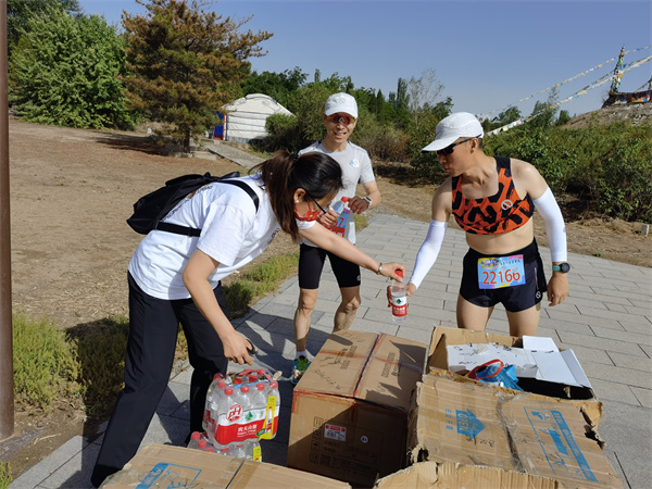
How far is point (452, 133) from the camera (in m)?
1.885
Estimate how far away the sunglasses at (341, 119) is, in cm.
270.0
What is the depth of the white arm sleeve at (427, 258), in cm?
197.0
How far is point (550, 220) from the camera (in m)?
1.943
